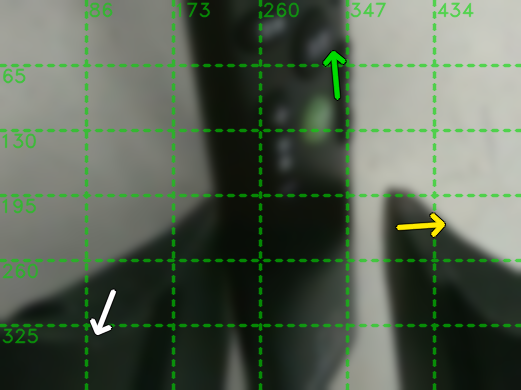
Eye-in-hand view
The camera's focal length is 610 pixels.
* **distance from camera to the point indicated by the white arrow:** 65 mm
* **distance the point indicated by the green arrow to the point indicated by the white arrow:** 65 mm
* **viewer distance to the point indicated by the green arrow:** 108 mm
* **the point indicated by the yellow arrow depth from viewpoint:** 114 mm
